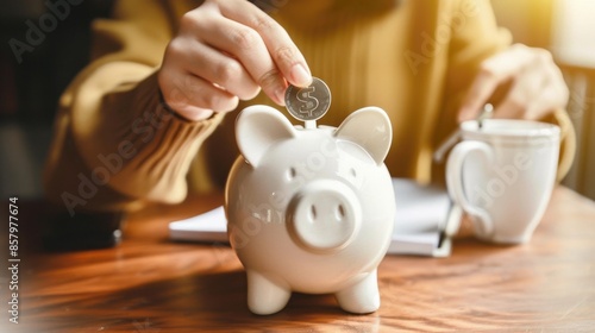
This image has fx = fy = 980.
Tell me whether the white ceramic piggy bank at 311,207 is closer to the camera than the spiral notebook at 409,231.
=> Yes.
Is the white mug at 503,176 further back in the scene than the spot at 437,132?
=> No.
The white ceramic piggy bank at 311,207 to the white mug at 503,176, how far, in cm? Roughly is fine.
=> Around 21 cm.
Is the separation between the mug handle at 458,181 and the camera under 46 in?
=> Yes.
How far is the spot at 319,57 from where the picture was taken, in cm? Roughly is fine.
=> About 101 cm from the camera.
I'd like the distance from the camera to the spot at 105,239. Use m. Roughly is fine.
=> It's 0.73 m away.
